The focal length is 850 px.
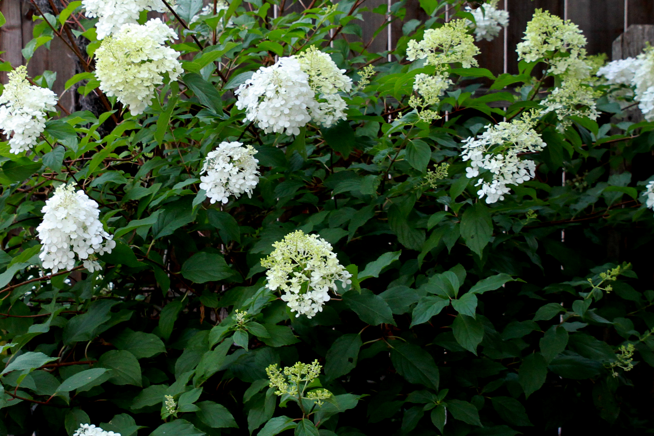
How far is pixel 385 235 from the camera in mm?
2085

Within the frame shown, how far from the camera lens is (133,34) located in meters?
1.68

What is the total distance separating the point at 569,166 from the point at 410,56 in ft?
1.92

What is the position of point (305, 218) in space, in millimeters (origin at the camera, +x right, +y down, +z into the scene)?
(-54, 0, 2015)

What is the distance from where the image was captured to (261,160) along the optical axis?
1831 mm

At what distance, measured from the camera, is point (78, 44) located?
2.50 meters

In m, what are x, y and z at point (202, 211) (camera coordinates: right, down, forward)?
(-0.27, -0.01, 1.82)

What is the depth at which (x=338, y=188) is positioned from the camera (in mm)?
1924

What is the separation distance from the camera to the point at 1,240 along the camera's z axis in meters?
1.98

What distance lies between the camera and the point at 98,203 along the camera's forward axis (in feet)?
6.39

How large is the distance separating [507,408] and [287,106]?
2.61 feet

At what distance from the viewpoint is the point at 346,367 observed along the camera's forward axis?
175 cm

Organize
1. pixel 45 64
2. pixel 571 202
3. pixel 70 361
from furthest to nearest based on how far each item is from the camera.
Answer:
pixel 45 64 → pixel 571 202 → pixel 70 361

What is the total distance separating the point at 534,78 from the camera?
276cm

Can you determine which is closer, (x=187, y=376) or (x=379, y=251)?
(x=187, y=376)

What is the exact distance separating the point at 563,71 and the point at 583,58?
14.8 inches

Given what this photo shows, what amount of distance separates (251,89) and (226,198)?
9.1 inches

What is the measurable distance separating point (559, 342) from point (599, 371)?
0.19m

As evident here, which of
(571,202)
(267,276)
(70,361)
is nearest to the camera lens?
(267,276)

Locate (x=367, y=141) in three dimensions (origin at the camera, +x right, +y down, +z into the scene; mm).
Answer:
(90, -177, 1975)

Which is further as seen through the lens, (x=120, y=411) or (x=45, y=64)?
(x=45, y=64)

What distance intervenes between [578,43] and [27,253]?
145 centimetres
